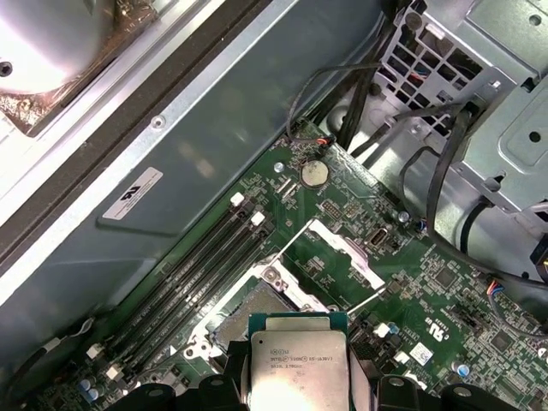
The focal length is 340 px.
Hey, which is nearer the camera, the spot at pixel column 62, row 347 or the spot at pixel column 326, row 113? the spot at pixel column 62, row 347
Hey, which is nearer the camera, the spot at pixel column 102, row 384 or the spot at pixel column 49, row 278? the spot at pixel column 49, row 278
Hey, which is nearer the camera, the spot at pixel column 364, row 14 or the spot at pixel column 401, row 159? the spot at pixel column 364, row 14
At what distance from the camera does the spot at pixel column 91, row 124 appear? approx. 29.0 centimeters
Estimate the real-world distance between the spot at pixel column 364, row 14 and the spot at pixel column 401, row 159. approx. 11.2 centimeters
